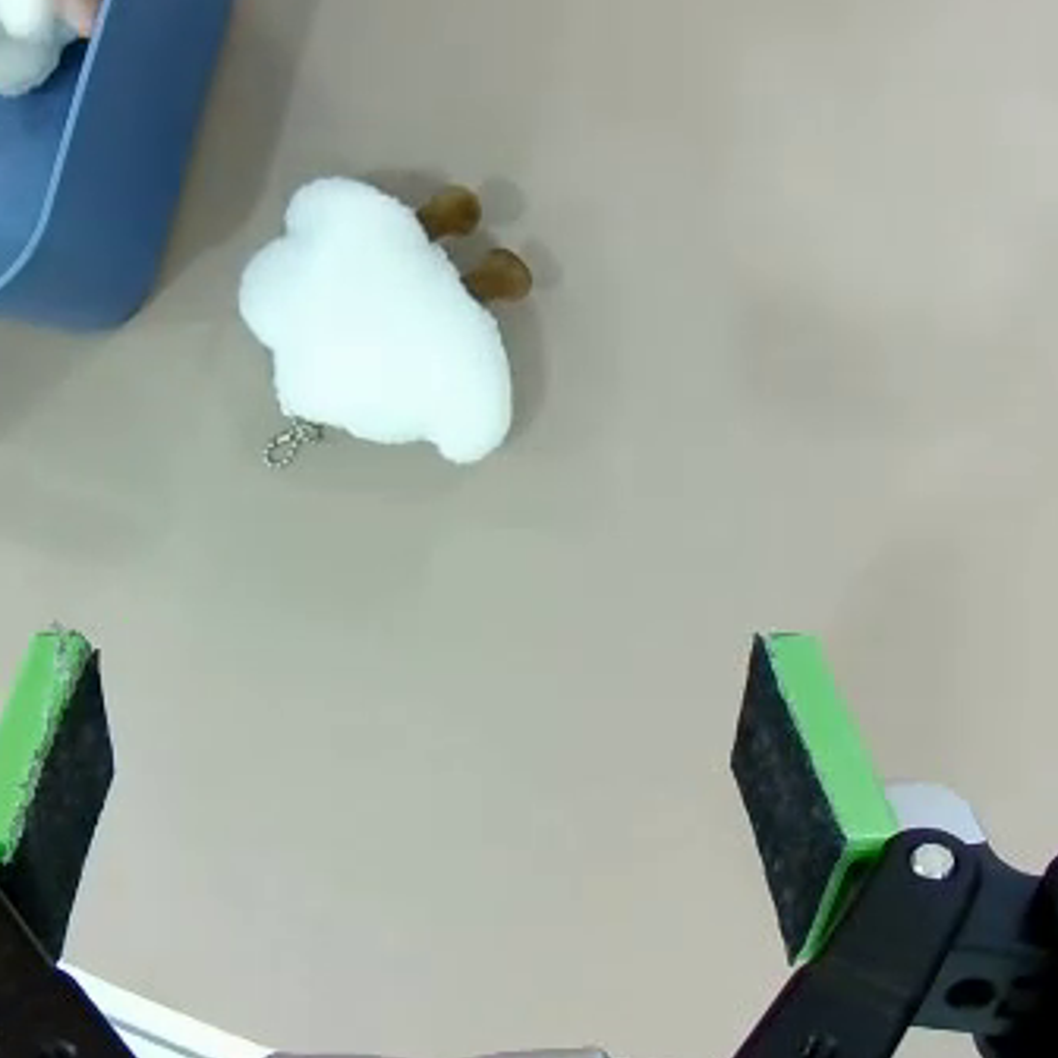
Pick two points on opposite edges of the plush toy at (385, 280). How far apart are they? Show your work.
Real span ~ 8.2 cm
Edges: (384, 192), (388, 441)
Span in the image = sqrt((388 - 384)**2 + (441 - 192)**2) = 249 px
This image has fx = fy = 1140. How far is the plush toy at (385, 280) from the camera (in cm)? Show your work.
Depth = focal length * real span / span in the image = 1140 * 8.2 / 249 = 37.5 cm
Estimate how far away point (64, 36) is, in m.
0.42
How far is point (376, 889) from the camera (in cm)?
37.9
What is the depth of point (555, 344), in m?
0.39
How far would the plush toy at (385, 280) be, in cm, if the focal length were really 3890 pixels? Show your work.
Depth = focal length * real span / span in the image = 3890 * 8.2 / 249 = 128.1 cm
